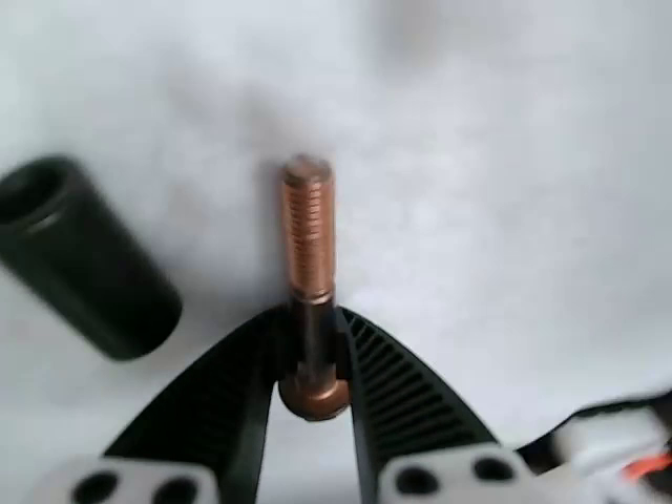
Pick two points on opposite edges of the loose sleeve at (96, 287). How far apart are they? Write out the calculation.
Physical size ~ 4.0 cm
Endpoints: (8, 174), (148, 352)
Size in pixels = sqrt((148 - 8)**2 + (352 - 174)**2) = 226 px
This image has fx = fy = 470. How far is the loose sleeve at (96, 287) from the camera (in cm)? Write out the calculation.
Depth = focal length * physical size / size in pixels = 470 * 4.0 / 226 = 8.3 cm
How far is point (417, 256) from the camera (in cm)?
11.5
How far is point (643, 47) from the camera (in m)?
0.088
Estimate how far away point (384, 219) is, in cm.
10.4
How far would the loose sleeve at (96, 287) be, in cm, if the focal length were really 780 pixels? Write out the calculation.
Depth = focal length * physical size / size in pixels = 780 * 4.0 / 226 = 13.8 cm
